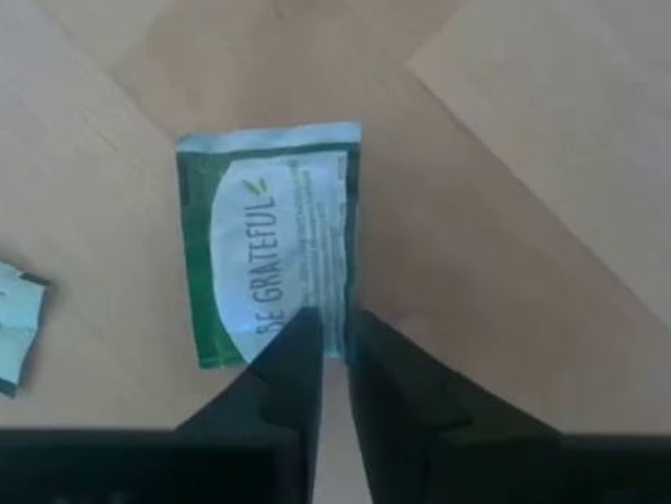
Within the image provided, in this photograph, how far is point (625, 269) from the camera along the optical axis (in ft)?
0.340

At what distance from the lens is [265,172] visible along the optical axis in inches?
3.86

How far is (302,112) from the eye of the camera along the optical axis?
0.337ft

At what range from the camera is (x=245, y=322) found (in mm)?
102

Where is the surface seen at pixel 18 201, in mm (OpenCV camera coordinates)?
(-74, -12, 105)

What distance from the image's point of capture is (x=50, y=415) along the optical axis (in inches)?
4.30

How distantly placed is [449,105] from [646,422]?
0.077 m

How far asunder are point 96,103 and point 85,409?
71 millimetres

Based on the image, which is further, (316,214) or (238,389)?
(316,214)

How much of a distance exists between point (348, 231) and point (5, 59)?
0.087m

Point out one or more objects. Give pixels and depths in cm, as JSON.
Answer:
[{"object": "green-and-white packet", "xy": [266, 243], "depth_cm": 10.0}]

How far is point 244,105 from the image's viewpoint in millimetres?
103

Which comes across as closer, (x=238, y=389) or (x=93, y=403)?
(x=238, y=389)

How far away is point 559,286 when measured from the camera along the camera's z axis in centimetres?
10.4

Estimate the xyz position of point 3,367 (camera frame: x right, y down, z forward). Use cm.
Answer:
(-8.0, 2.8, 10.8)

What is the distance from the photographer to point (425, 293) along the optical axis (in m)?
0.105

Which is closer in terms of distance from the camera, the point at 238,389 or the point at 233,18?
the point at 238,389

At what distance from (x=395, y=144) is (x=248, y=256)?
0.038 metres
